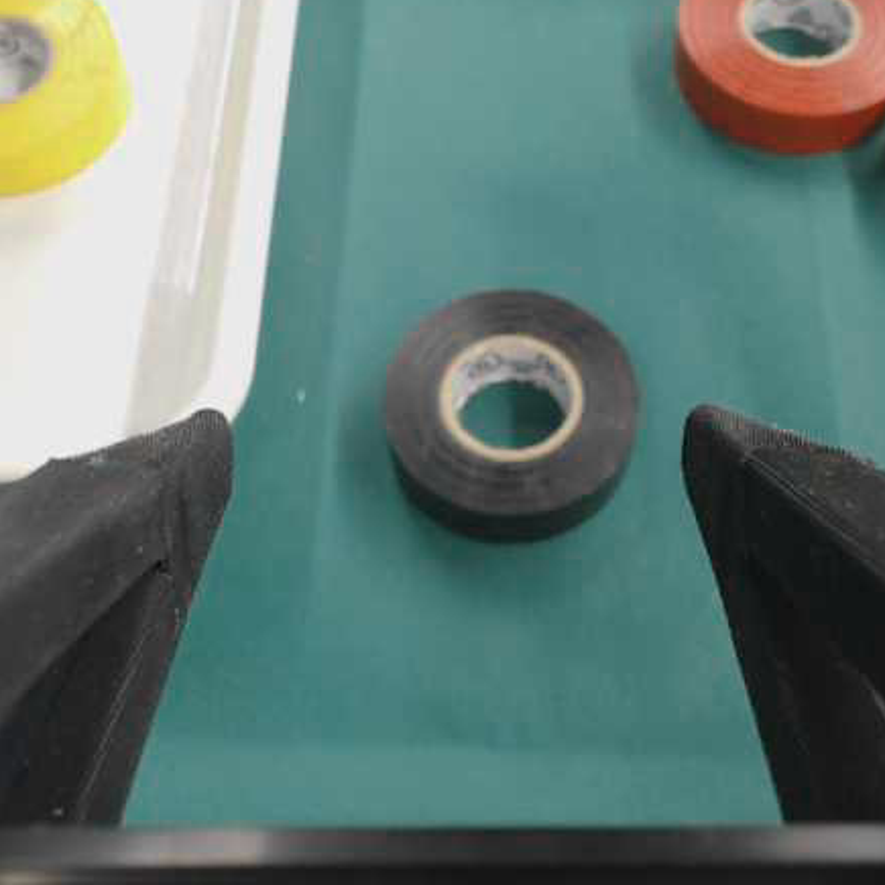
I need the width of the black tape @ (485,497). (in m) Around 0.064m
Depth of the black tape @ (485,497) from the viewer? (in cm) Around 32.1cm
